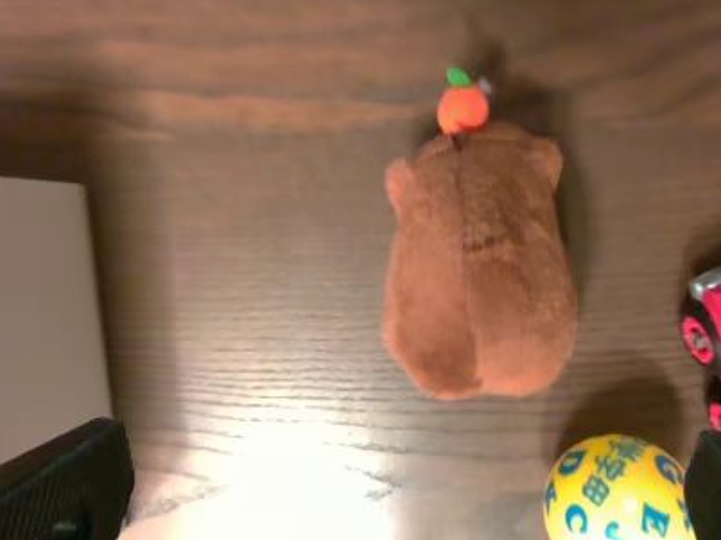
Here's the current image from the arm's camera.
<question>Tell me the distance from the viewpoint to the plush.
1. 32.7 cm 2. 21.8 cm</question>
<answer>2</answer>
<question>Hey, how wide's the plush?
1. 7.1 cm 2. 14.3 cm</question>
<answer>1</answer>
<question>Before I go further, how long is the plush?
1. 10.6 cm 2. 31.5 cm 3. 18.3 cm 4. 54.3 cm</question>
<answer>1</answer>
